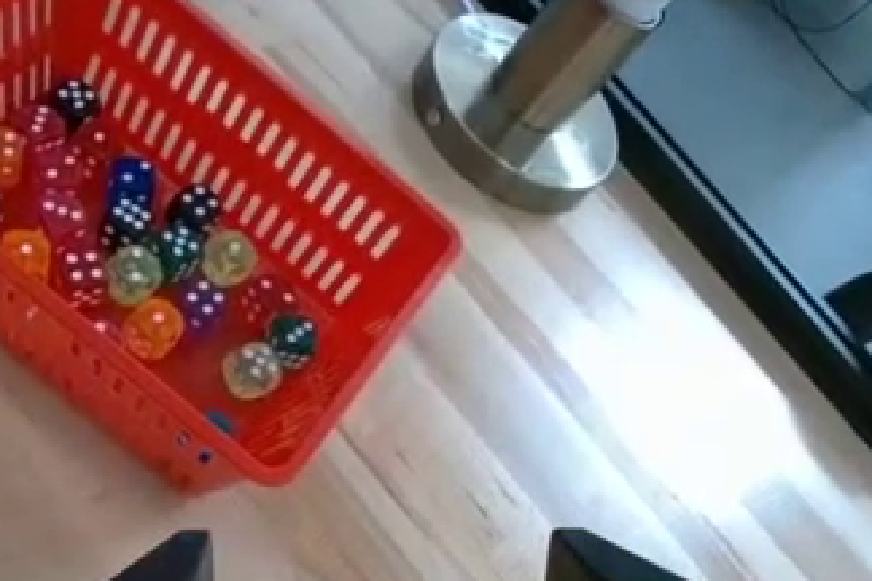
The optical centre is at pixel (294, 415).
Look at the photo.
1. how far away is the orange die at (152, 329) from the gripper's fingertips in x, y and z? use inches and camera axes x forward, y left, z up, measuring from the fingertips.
[6.1, 2.3, 1.7]
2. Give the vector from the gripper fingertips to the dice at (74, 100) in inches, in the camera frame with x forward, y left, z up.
[6.8, 3.5, 4.7]
